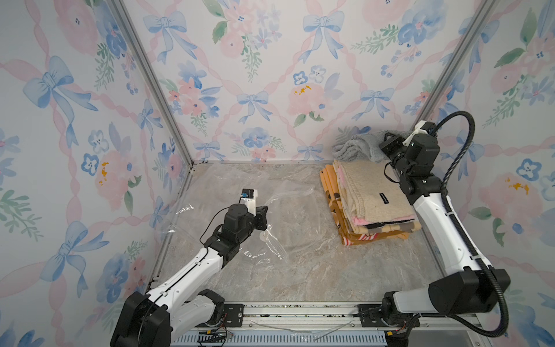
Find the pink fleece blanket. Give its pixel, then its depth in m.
(348, 206), 0.876 m
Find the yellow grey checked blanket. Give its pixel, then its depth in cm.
(399, 228), 87.5 cm
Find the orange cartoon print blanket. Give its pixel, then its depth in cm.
(336, 208), 100.4 cm
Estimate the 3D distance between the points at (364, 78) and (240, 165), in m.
0.74
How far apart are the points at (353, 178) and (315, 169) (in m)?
0.32
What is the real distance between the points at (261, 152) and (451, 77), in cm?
90.5
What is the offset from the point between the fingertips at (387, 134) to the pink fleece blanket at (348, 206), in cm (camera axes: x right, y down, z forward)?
-9.1, 25.8, 13.6
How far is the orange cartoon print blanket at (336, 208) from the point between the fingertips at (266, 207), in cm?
36.2
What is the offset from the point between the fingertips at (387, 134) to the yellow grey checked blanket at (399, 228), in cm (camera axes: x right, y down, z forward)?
11.6, 35.0, 13.6
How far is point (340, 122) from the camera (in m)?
1.08
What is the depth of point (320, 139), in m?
1.16
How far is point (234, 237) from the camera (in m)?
0.62
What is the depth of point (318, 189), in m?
1.12
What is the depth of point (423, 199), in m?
0.51
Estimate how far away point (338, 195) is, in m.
1.03
